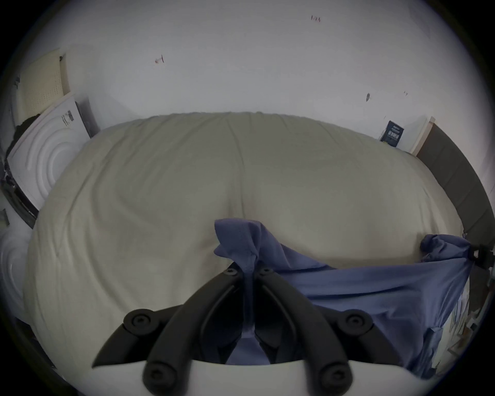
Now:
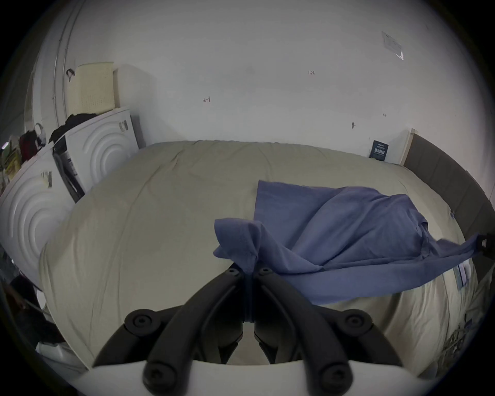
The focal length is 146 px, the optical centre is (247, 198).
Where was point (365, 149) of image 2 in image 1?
[378, 129]
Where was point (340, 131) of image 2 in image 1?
[349, 102]
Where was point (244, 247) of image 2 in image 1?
on the gripper
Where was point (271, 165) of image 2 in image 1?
[241, 163]
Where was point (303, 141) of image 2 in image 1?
[297, 112]
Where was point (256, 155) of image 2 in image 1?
[219, 140]
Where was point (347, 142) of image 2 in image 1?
[356, 118]
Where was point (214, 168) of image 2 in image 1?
[144, 179]
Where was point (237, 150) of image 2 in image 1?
[193, 131]
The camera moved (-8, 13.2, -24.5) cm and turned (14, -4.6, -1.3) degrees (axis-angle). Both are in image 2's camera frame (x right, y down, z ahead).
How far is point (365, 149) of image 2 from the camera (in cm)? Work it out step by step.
Same point in image 1: (378, 129)
Lens distortion: too large to triangulate
Estimated depth: about 82.2 cm
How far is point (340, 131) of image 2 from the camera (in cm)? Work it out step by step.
Same point in image 1: (349, 102)
Lens distortion: too large to triangulate
Estimated depth: about 79.1 cm
